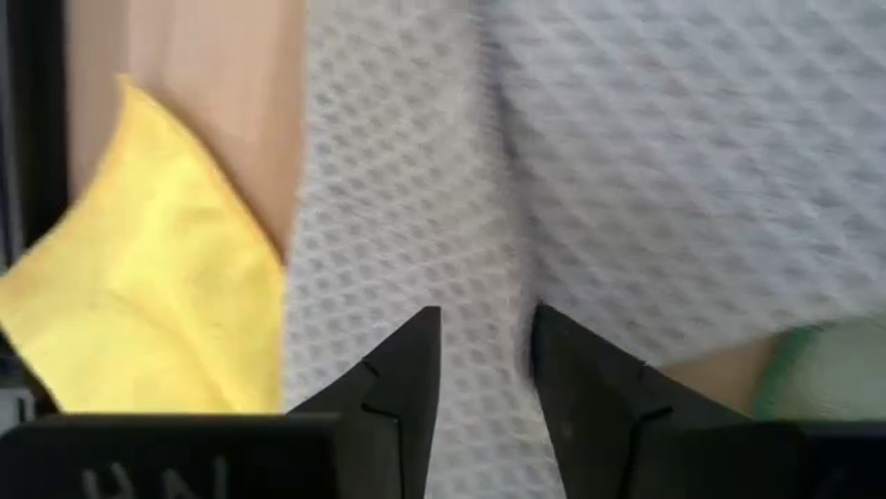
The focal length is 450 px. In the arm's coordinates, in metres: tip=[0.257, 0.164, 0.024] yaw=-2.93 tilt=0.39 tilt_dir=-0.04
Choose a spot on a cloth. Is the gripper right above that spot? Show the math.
Cloth: at (143, 293)
Going straight down, the gripper lands at: (500, 314)
Gap right in the image: about -0.155 m
Gap up in the image: about -0.015 m, after correcting for the viewing angle (in raw pixels, the point is above the landing spot)
Image right, in the arm's axes = (cos(yaw), sin(yaw)) = (cos(-2.93), sin(-2.93)) = (-0.978, -0.210)
Image up, in the arm's axes = (-sin(yaw), cos(yaw)) = (0.210, -0.978)
Move = gap right * image right + gap up * image up = -0.155 * (-0.978, -0.210) + (-0.015) * (0.210, -0.978) = (0.148, 0.047) m
New position = tip + move = (0.257, 0.164) + (0.148, 0.047) = (0.405, 0.211) m
Distance to move = sqrt(0.148^2 + 0.047^2) = 0.155 m
Lined up (within 0.02 m)? 0.155 >= 0.02, so no
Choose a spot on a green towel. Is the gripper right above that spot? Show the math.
Green towel: at (825, 373)
Going straight down, the gripper lands at: (500, 314)
Gap right in the image: about 0.079 m
Gap up in the image: about -0.010 m
Image right, in the arm's axes = (cos(yaw), sin(yaw)) = (cos(-2.93), sin(-2.93)) = (-0.978, -0.210)
Image up, in the arm's axes = (-sin(yaw), cos(yaw)) = (0.210, -0.978)
Move = gap right * image right + gap up * image up = 0.079 * (-0.978, -0.210) + (-0.010) * (0.210, -0.978) = (-0.079, -0.007) m
New position = tip + move = (0.257, 0.164) + (-0.079, -0.007) = (0.178, 0.157) m
Distance to move = sqrt((-0.079)^2 + (-0.007)^2) = 0.079 m
Lined up (within 0.02 m)? 0.079 >= 0.02, so no
